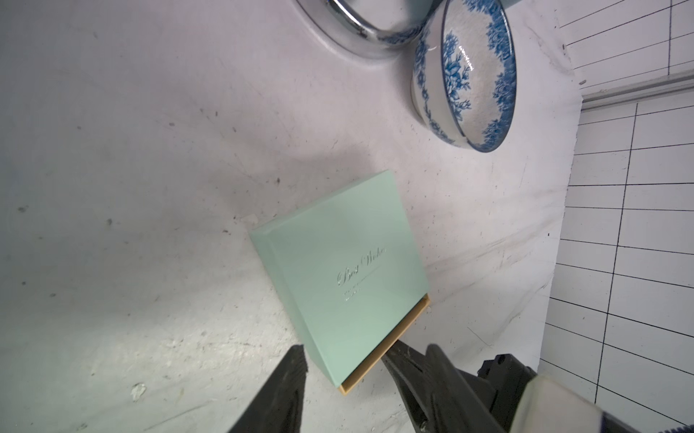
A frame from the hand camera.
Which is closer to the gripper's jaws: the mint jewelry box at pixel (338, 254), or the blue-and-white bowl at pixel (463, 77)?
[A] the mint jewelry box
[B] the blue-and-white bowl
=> [A] the mint jewelry box
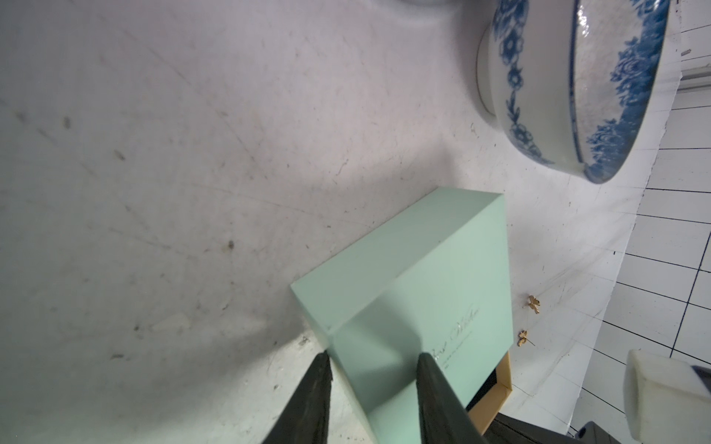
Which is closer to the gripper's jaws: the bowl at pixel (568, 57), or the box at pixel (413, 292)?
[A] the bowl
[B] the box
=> [B] the box
